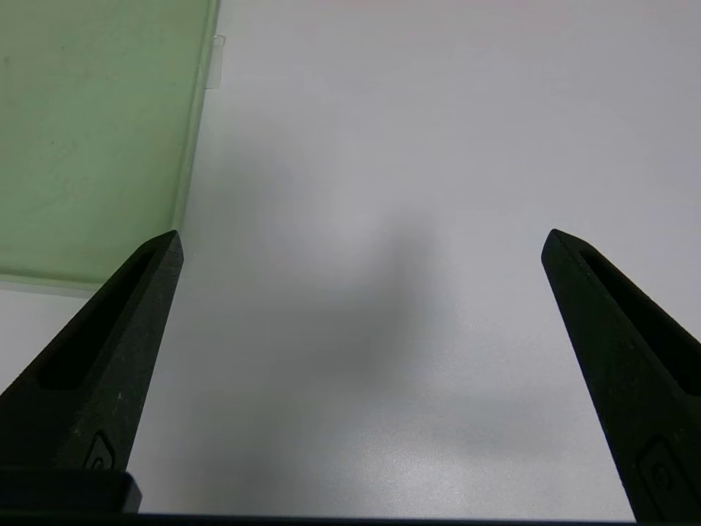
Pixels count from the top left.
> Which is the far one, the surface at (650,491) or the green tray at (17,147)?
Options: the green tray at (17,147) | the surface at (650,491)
the green tray at (17,147)
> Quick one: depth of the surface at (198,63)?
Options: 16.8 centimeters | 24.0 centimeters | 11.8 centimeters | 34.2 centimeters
24.0 centimeters
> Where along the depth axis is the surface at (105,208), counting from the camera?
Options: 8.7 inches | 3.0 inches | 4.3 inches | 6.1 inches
8.7 inches
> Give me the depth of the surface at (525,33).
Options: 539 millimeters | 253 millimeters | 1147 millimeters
253 millimeters
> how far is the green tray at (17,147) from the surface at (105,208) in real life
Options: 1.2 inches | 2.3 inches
2.3 inches
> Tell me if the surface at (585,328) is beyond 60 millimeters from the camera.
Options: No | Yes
Yes
